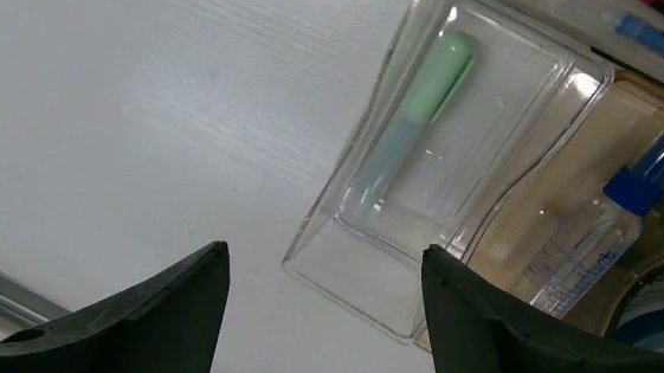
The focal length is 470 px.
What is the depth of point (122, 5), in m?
0.277
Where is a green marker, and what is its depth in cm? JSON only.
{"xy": [447, 60], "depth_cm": 24.4}
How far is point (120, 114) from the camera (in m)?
0.308
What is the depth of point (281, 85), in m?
0.273
